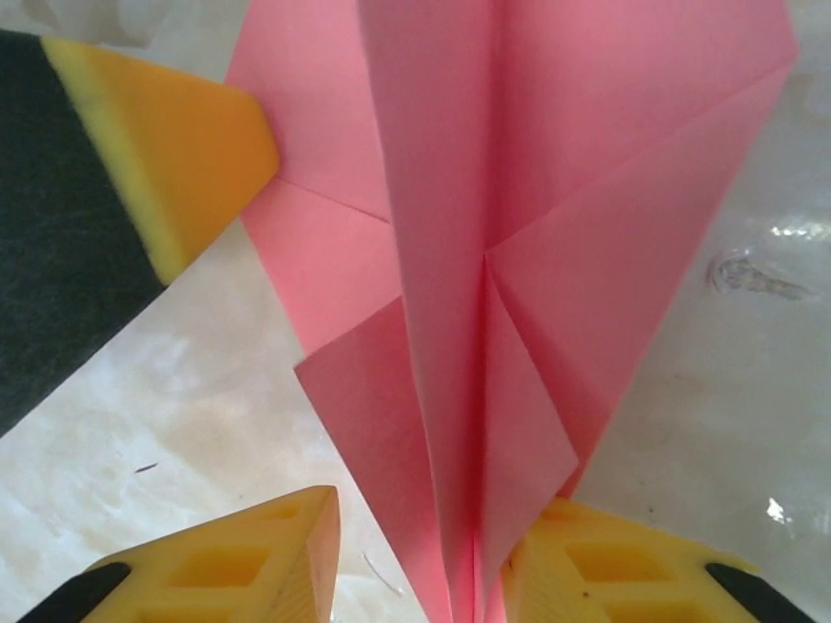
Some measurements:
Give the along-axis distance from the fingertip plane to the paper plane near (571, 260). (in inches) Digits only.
0.6

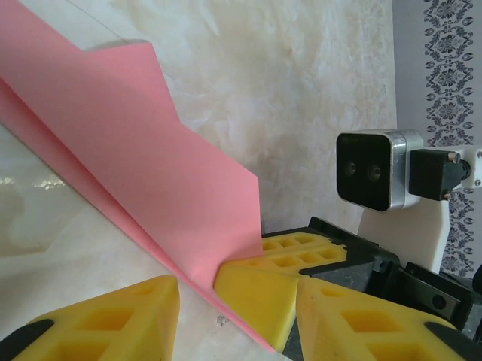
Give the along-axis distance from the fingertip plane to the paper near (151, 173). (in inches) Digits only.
1.5

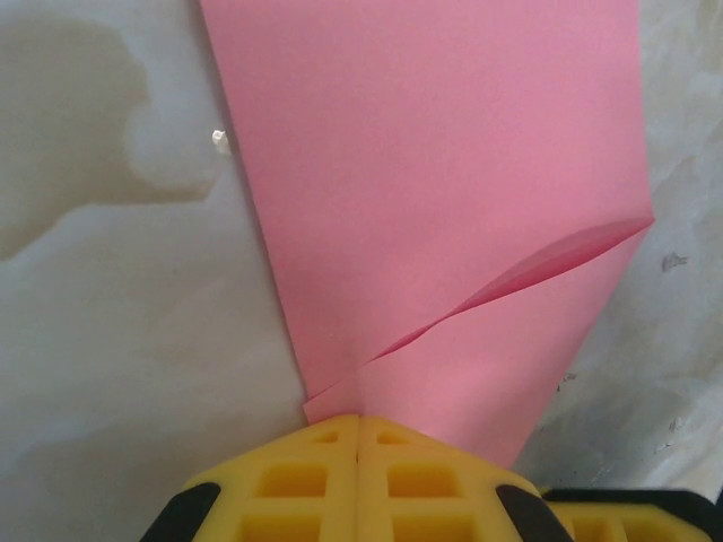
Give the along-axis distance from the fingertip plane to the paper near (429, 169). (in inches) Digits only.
0.6

